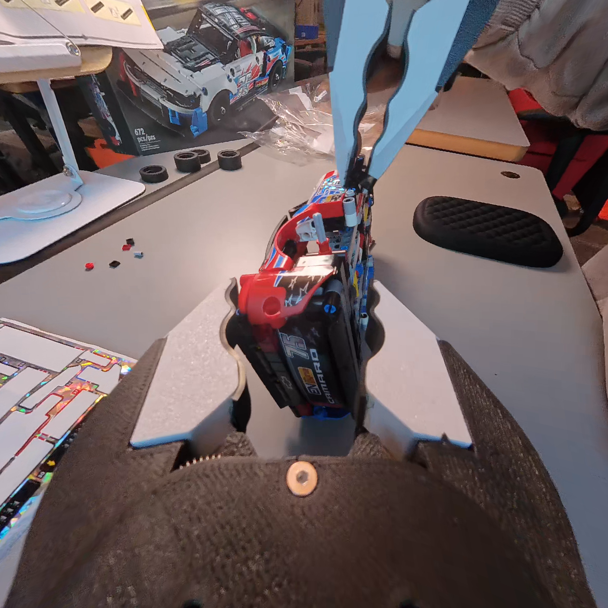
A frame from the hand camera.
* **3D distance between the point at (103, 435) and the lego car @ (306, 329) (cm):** 7.2
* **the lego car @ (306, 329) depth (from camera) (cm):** 10.9
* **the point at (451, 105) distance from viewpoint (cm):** 80.1
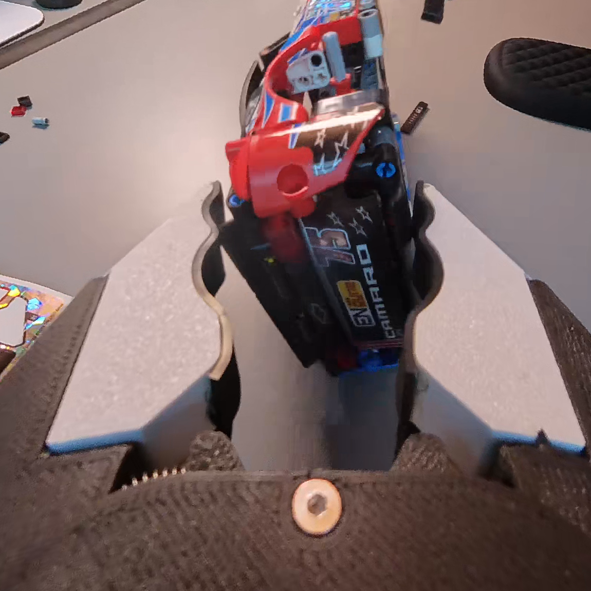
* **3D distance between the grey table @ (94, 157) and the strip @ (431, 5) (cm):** 22.8
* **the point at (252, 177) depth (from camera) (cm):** 10.7
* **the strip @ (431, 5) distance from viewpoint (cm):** 14.4
